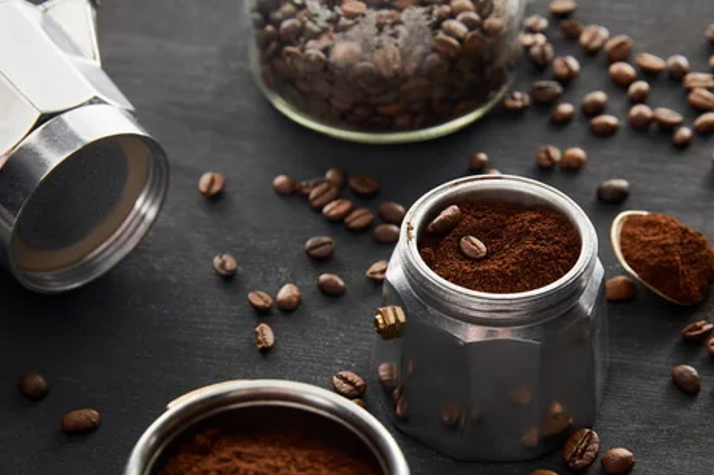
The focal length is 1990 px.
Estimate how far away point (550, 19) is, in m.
0.76
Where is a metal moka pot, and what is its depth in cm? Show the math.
Position in the image: (491, 341)
Opposite edges: (488, 458), (497, 177)
Size in pixels = √((497 - 488)² + (458 - 177)²) = 281 px
Physical size ≈ 8.3 cm
Distance = focal length × physical size / size in pixels = 1990 × 8.3 / 281 = 58.8 cm
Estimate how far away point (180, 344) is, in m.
0.63
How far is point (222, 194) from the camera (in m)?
0.68
